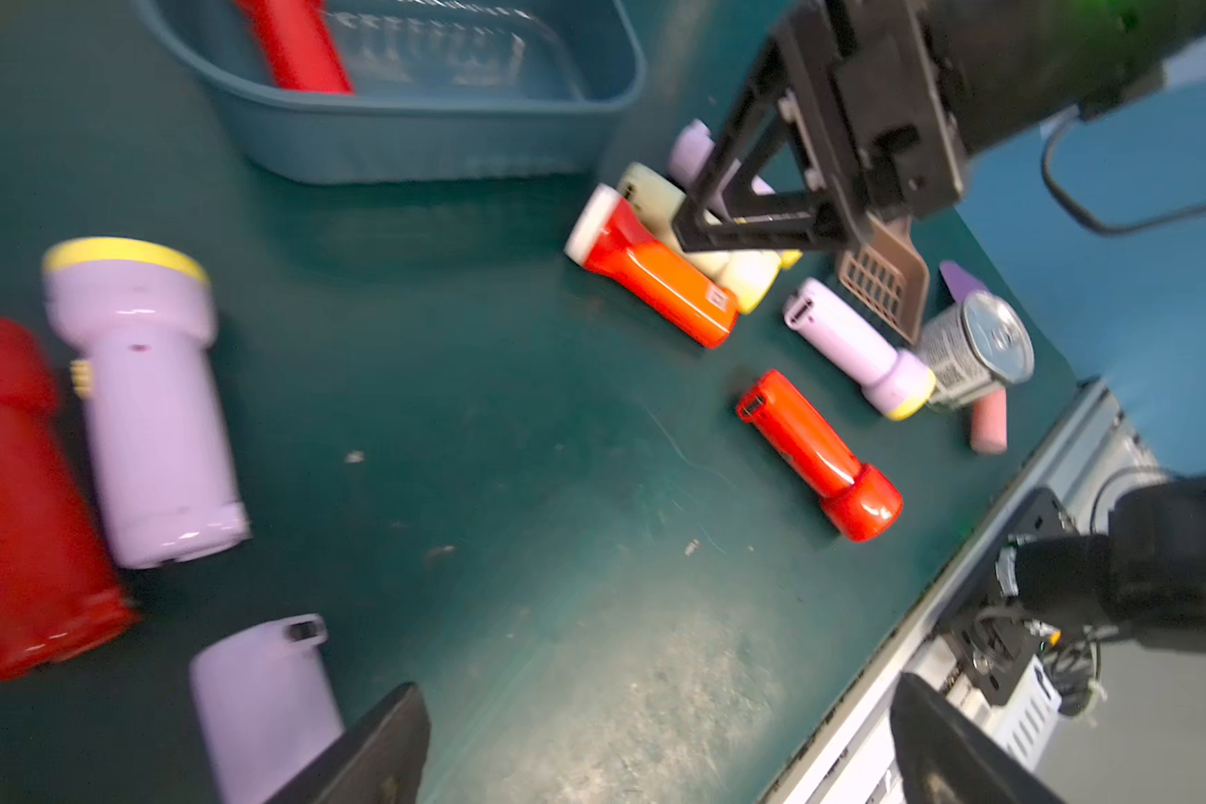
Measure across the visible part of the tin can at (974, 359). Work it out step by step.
True span: about 6.7 cm
Edge pixels: (952, 306), (989, 392)
Span in pixels = sqrt((989 - 952)^2 + (392 - 306)^2) = 94 px
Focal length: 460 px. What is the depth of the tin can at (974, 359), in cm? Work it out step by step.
Distance from the camera = focal length * true span / span in pixels = 460 * 6.7 / 94 = 32.8 cm
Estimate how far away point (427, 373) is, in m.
0.249
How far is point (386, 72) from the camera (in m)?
0.290
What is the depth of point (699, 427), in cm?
30.5
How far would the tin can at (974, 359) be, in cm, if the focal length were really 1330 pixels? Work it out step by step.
Distance from the camera = focal length * true span / span in pixels = 1330 * 6.7 / 94 = 94.8 cm
